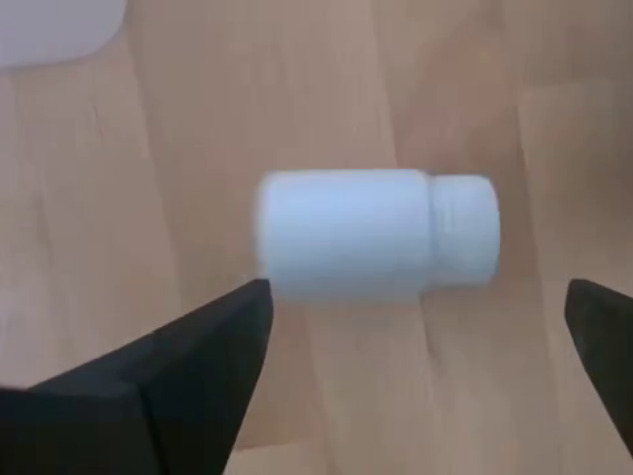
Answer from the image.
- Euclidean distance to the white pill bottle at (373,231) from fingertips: 0.9 inches
